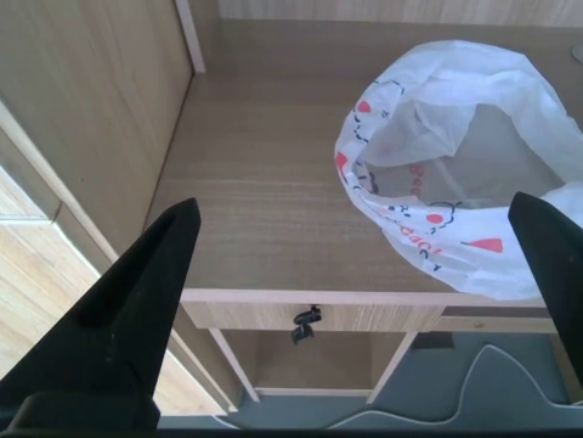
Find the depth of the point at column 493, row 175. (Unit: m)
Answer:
0.446
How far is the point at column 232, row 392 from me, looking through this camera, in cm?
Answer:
87.3
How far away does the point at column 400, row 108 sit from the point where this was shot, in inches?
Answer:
19.3
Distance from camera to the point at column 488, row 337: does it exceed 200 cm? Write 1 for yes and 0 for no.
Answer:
0
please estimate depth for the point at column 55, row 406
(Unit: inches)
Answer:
2.6
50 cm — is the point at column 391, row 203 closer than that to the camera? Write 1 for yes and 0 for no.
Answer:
1
